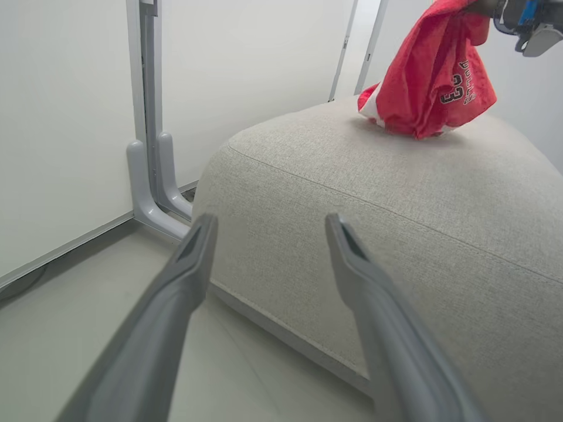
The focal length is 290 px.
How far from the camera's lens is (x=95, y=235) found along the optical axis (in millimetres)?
594

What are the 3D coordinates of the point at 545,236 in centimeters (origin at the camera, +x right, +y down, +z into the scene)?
(27.0, 2.6, 28.4)

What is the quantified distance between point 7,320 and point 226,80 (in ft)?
2.27

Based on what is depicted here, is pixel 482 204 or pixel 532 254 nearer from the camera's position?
pixel 532 254

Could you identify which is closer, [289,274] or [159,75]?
[289,274]

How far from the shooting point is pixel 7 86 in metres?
0.36

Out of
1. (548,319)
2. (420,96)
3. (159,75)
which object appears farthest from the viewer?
(159,75)

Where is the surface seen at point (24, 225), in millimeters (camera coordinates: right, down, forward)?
(-421, 24, 457)

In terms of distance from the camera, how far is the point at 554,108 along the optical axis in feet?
3.28

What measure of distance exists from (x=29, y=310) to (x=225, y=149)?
0.46 m

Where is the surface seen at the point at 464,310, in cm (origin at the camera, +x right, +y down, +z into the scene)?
(18.1, 9.8, 28.2)

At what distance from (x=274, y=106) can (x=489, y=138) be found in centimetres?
71.6

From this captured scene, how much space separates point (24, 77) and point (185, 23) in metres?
0.33

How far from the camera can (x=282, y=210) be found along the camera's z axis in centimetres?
35.2

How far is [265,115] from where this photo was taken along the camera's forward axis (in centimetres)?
101.1

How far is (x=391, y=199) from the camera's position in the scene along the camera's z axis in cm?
31.7

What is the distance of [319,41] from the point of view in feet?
3.71

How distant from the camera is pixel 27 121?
15.87 inches

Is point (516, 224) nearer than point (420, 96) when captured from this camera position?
Yes

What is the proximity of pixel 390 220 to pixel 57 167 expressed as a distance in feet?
1.72

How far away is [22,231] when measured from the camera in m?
0.46

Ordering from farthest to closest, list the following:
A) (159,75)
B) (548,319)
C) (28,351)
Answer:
(159,75) → (28,351) → (548,319)

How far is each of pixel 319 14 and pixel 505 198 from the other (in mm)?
1019
